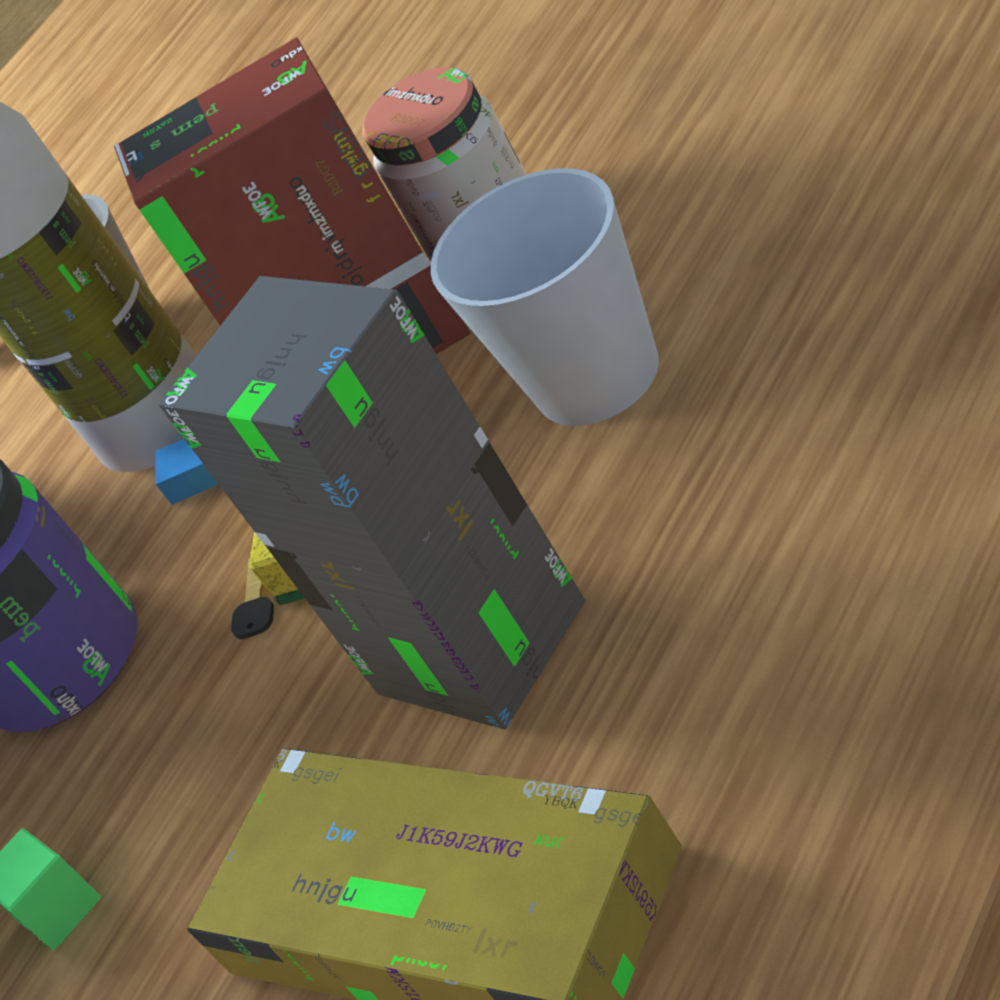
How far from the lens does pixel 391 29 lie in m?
1.261

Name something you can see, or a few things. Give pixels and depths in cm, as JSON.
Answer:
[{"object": "block", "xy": [42, 889], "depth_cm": 82.3}, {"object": "jar", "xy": [438, 149], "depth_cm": 97.5}]

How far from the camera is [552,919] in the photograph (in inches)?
27.39

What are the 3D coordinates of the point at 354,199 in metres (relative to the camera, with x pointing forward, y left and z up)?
(0.941, 0.070, 0.144)

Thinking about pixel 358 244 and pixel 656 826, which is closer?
pixel 656 826

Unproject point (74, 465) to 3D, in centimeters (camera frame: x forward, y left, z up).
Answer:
(107.8, 23.4, 1.9)

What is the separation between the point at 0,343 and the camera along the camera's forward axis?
120.0cm

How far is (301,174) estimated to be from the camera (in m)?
0.925

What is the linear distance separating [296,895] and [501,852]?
8.6 centimetres

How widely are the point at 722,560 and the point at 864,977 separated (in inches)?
8.33

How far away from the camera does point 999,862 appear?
2.227 feet

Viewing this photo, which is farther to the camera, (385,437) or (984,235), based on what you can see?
(984,235)

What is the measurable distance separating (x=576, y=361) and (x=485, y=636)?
0.508 feet

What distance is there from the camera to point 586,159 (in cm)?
107.0

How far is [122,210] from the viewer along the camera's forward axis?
1.248m

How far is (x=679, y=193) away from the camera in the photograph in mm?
1014

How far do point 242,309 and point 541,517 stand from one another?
0.647 ft

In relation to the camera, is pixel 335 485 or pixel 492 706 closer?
pixel 335 485
